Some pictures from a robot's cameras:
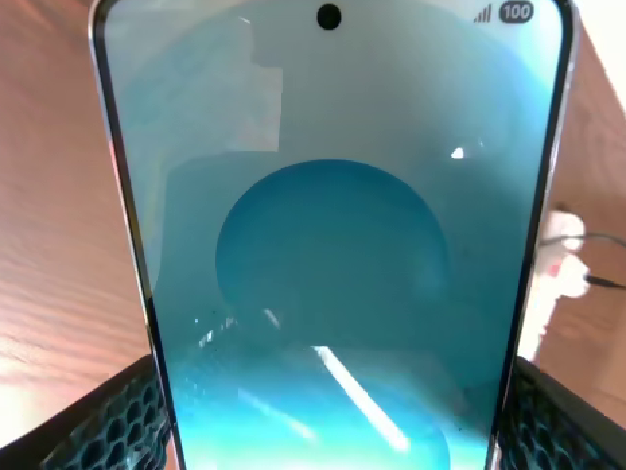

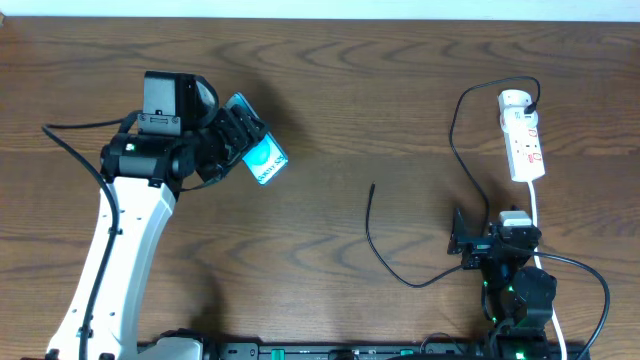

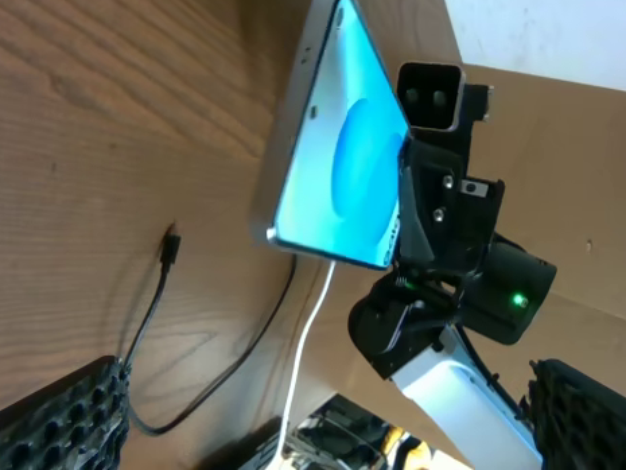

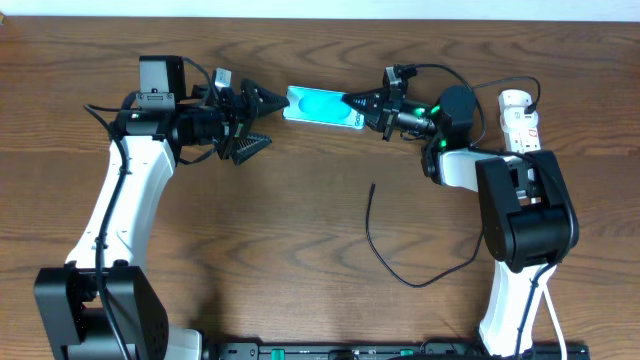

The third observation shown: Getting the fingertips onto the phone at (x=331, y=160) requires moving 0 centimeters right, 3 centimeters up and 5 centimeters forward.
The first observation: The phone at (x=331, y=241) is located 4 centimeters from the end effector's fingertips.
